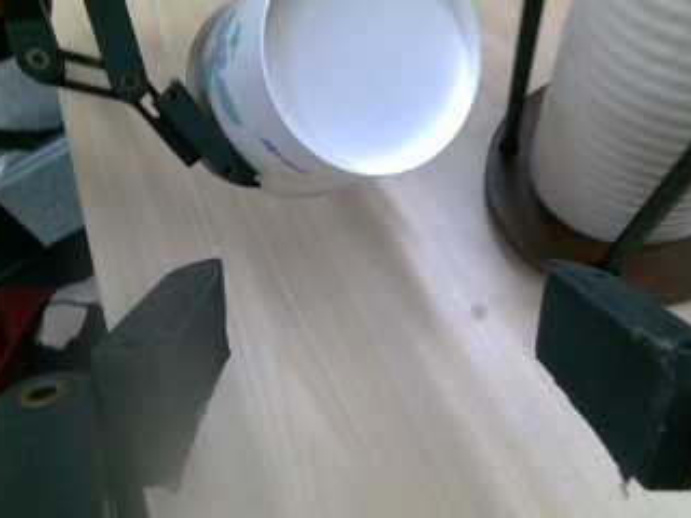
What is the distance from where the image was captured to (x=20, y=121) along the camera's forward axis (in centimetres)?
123.2

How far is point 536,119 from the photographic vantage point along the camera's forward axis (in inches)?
8.03

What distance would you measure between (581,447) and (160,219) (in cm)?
20.9

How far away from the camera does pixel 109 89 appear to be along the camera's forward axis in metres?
0.133

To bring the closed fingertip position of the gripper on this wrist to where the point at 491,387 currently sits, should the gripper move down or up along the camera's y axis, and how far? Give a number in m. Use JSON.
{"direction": "down", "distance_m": 0.042}

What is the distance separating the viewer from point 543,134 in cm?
17.2

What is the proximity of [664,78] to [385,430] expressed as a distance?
14.0cm

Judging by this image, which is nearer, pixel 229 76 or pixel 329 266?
pixel 229 76

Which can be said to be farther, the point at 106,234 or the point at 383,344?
the point at 106,234

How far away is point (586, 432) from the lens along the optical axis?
16.4 centimetres

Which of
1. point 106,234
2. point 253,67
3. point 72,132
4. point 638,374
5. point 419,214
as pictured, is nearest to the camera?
point 638,374

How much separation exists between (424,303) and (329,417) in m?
0.059

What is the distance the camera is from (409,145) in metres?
0.110

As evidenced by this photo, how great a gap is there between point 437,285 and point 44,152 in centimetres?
129.0

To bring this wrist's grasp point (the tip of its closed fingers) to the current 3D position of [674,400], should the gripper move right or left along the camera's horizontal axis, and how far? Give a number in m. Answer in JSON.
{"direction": "right", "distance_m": 0.038}

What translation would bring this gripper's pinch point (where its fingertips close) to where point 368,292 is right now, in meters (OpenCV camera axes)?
(0.002, 0.008, 0.088)

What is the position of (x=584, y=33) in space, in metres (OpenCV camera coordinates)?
(0.064, -0.060, 0.125)

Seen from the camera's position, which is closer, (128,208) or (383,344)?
(383,344)

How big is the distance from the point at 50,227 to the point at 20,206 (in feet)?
0.405

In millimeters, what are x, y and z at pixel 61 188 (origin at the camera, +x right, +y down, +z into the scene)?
(-681, -168, 1110)

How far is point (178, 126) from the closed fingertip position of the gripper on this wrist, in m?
0.077

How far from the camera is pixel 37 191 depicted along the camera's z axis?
3.683 feet

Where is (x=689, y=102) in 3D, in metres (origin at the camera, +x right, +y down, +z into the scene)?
(0.083, -0.038, 0.114)

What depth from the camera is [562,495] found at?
6.22 inches

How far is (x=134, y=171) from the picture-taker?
0.253 m

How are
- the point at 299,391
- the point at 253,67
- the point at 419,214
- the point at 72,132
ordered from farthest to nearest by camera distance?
the point at 72,132
the point at 419,214
the point at 299,391
the point at 253,67

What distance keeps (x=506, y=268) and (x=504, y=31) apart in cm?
13.2
